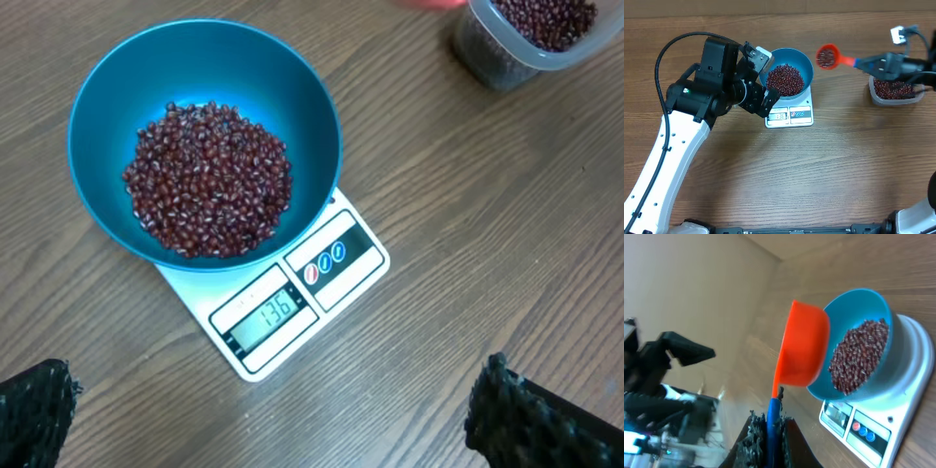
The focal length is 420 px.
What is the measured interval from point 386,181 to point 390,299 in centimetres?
10.5

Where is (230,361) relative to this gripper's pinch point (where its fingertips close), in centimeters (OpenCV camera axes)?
(-5.2, 6.0, 21.3)

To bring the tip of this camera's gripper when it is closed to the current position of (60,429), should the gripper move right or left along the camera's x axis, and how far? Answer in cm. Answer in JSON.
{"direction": "left", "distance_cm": 4.6}

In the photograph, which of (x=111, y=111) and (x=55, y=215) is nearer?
(x=111, y=111)

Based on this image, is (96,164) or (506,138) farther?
(506,138)

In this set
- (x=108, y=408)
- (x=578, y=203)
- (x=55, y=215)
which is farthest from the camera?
(x=578, y=203)

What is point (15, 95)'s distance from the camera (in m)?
0.339

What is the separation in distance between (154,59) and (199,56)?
0.105 ft

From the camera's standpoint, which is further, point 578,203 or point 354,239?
point 578,203

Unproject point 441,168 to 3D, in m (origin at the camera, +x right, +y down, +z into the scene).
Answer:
(0.118, -0.061, 0.399)

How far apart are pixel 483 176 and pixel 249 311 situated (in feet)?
0.826

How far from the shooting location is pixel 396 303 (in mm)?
361

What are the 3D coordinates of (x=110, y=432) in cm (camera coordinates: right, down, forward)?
(-14.7, 14.5, 29.5)

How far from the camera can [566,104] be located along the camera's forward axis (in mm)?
444

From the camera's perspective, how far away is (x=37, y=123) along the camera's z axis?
33.7 cm

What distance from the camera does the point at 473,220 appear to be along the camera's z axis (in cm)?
39.4

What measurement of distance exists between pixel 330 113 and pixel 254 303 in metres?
0.148

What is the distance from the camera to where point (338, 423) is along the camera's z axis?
1.079 feet

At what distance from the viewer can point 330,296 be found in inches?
13.18

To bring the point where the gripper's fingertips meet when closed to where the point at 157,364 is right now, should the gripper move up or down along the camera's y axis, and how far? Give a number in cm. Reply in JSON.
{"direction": "down", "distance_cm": 6.5}

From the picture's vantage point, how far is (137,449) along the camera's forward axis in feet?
0.972

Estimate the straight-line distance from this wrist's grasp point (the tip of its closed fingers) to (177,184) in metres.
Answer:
0.224

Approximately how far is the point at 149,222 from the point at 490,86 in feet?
1.133

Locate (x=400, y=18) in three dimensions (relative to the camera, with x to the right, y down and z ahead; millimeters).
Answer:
(87, -216, 431)

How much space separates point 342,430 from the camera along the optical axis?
1.077 ft

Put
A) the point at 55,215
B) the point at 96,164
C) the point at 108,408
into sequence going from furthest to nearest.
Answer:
the point at 55,215, the point at 108,408, the point at 96,164

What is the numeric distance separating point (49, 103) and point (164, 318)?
210mm
